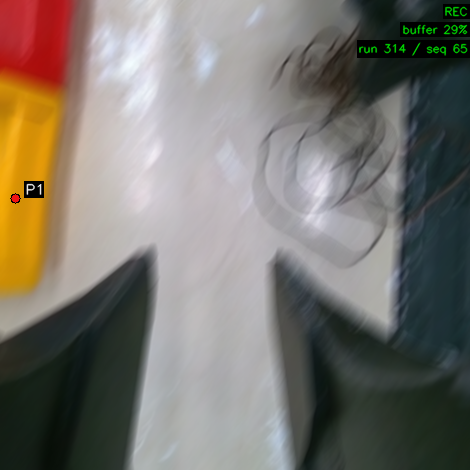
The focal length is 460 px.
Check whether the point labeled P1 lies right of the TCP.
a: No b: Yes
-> a
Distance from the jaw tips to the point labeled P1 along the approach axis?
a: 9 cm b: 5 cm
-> a
